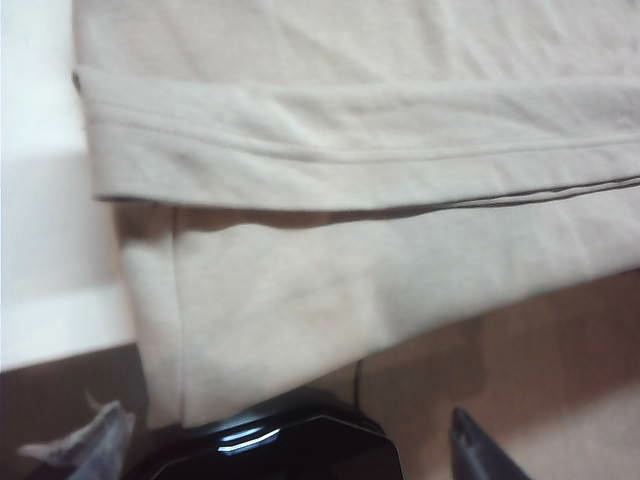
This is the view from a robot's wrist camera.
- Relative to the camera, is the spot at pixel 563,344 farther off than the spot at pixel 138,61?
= Yes
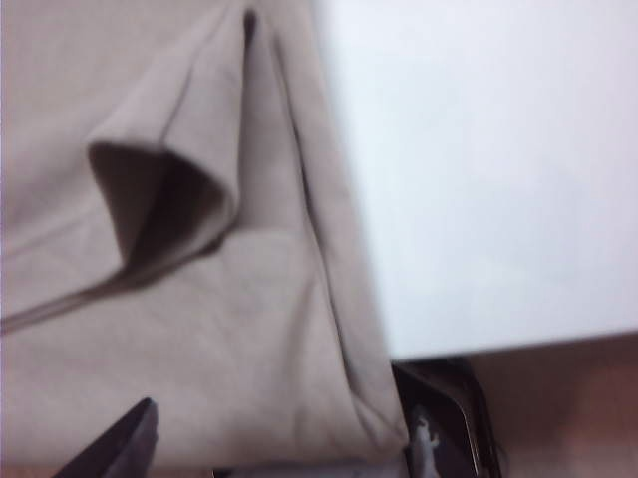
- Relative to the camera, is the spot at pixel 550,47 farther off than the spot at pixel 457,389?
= No
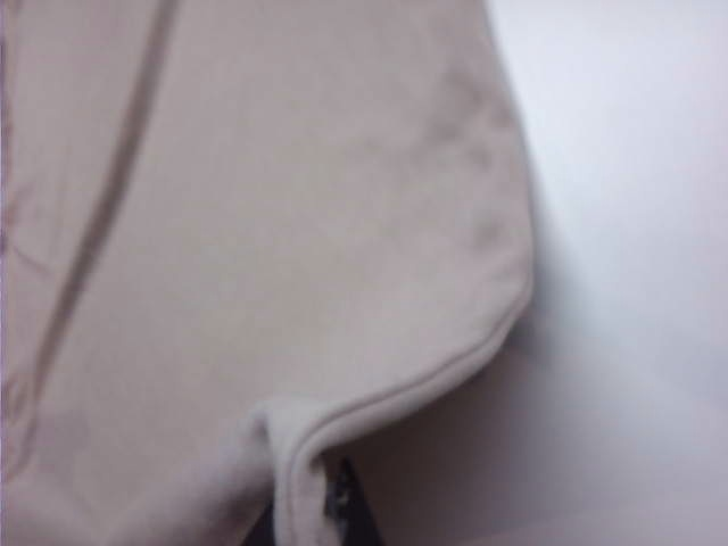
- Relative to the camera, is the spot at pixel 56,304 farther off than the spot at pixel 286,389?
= Yes
